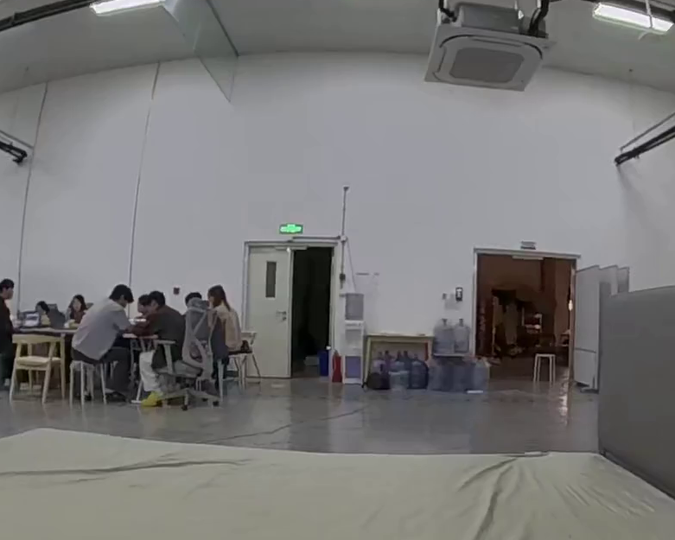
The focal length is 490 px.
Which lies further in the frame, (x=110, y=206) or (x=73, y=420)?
(x=110, y=206)

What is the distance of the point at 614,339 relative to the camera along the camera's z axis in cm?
124.9

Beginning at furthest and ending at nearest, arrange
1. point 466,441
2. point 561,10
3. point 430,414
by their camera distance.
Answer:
point 561,10 > point 430,414 > point 466,441

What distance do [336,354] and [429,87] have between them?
4452mm

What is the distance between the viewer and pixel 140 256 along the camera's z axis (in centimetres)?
766.1

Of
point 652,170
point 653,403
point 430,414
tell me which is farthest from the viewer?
point 652,170

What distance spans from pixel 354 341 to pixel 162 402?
303.8 cm

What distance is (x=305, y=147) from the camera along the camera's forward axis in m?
7.630

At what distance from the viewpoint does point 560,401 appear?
540.2 centimetres

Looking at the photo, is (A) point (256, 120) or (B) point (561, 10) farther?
(A) point (256, 120)

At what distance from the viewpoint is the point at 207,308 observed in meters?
4.931

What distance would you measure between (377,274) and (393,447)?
405.4 cm

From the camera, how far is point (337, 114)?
764.4 cm

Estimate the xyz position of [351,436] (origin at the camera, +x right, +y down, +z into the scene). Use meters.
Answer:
(0.085, 1.326, 3.781)

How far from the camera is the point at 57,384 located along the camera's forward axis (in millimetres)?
5123

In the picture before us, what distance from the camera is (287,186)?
298.71 inches

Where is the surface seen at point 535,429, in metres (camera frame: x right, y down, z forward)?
(1.769, 1.438, 4.008)

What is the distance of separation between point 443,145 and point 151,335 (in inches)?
200.30

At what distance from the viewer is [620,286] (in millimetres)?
5928

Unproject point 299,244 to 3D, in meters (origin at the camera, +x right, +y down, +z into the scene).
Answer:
(-0.580, -0.382, 7.455)

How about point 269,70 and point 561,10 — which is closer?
point 561,10

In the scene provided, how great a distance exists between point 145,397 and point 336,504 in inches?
176.28

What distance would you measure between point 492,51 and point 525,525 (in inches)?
160.92
